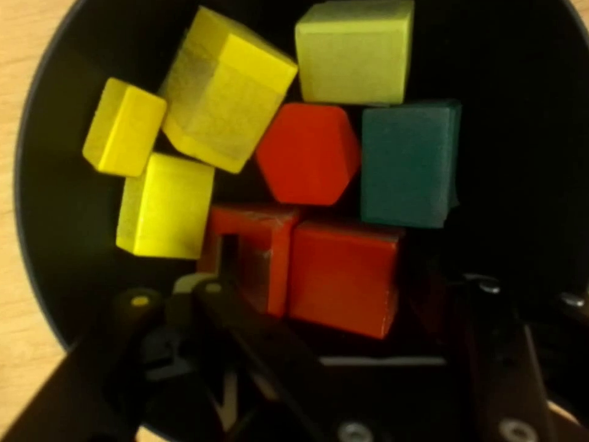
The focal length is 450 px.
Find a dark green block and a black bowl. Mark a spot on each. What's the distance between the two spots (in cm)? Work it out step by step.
Dark green block: pixel (403, 166), depth ≈ 15.7 cm
Black bowl: pixel (53, 202), depth ≈ 13.7 cm
Gap in the image plane ≈ 11.4 cm
Depth gap = 15.7 − 13.7 = 2.0 cm
Distance = √(gap in the image plane² + depth gap²) = √(11.4² + 2.0²) = 11.6 cm
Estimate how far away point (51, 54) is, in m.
0.116
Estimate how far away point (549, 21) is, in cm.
12.4
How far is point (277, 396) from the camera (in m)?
0.079
